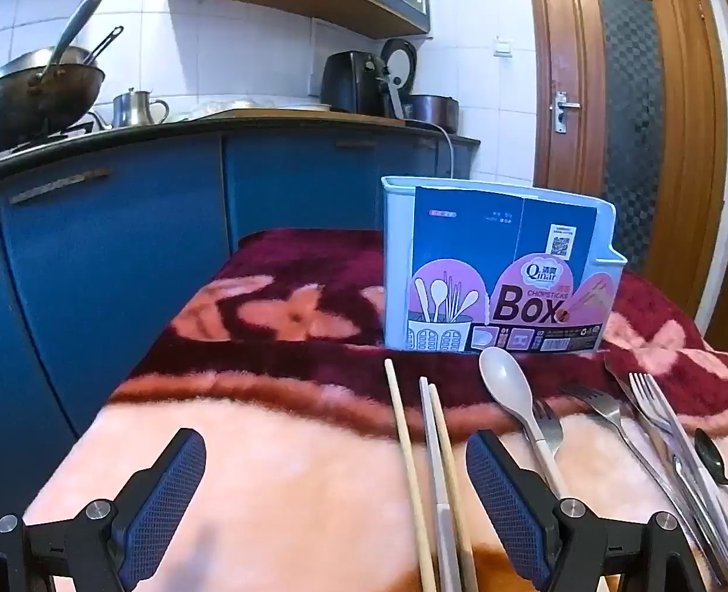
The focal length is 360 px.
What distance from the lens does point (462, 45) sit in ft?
4.346

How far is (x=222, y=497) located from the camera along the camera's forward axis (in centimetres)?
13.3

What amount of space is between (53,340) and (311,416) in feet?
1.496

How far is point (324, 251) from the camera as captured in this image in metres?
0.450

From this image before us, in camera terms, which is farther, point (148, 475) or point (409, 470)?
point (409, 470)

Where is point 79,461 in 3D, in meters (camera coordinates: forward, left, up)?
(0.137, 0.154, -0.086)

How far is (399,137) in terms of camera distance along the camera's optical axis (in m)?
0.991

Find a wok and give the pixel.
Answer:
(29, 95)

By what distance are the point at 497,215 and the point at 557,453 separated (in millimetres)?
137

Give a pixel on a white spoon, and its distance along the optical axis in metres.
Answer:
[510, 384], 0.199 metres

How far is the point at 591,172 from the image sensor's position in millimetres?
1213

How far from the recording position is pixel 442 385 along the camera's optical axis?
0.211 meters

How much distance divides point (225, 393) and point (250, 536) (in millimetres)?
98

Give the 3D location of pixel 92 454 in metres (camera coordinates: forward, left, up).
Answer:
(0.144, 0.148, -0.083)

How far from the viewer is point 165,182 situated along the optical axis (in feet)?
1.584

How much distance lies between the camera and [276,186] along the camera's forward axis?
679mm

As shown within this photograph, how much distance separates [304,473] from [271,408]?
0.163ft

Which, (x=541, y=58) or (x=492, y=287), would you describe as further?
(x=541, y=58)

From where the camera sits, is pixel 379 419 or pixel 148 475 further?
pixel 379 419
